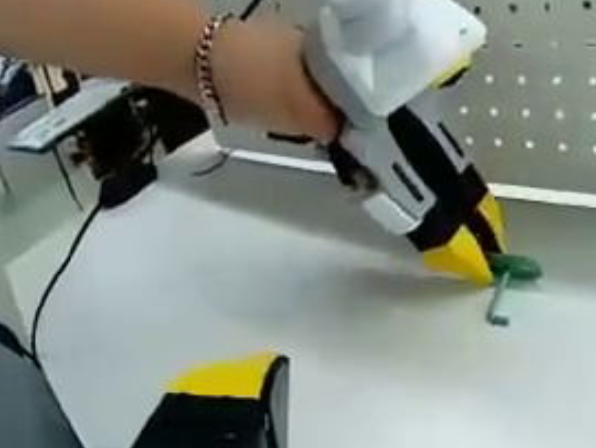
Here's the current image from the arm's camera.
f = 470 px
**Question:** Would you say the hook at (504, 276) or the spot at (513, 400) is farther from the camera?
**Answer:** the hook at (504, 276)

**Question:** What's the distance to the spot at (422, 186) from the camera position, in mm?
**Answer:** approximately 256 mm

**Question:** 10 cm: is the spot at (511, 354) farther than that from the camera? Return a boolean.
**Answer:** true

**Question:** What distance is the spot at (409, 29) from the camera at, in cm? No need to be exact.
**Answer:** approximately 19 cm

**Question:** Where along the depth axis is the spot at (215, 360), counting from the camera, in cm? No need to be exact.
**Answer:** approximately 31 cm

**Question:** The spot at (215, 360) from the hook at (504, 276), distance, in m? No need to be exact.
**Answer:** approximately 0.20 m

